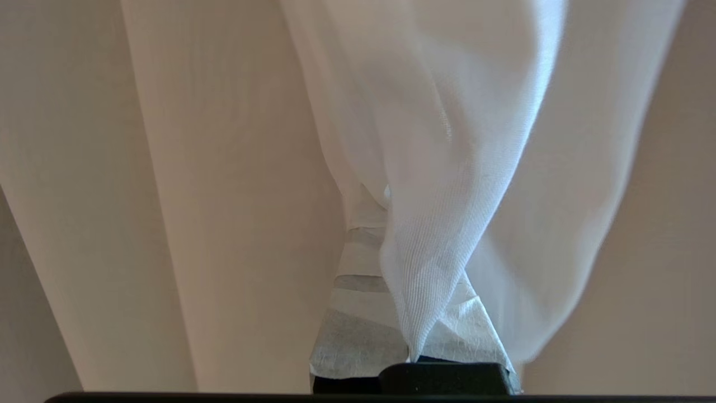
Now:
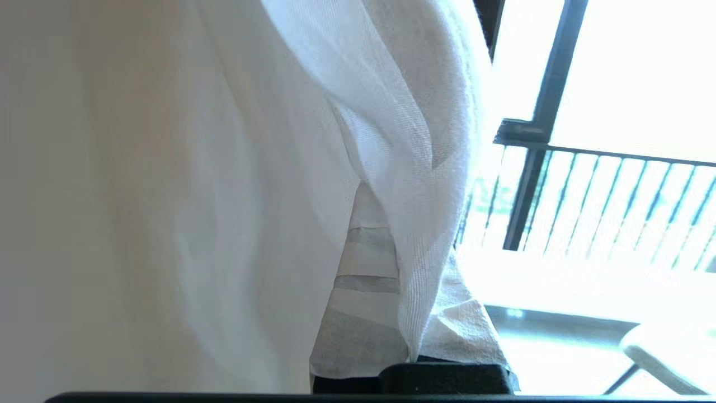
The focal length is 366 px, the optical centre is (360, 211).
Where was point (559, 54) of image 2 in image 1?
out of view
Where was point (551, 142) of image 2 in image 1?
out of view
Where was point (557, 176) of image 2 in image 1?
out of view
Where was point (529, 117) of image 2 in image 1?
out of view
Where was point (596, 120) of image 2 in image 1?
out of view
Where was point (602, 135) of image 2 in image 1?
out of view
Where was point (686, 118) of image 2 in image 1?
out of view
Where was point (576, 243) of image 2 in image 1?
out of view
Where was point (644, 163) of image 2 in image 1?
out of view
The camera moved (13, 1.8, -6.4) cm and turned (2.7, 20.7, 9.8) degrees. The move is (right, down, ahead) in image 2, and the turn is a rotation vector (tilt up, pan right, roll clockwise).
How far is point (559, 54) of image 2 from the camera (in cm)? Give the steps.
In image 1: out of view, so can't triangulate
Estimated depth: about 163.8 cm
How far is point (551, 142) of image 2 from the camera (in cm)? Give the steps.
In image 1: out of view, so can't triangulate
Estimated depth: about 178.5 cm
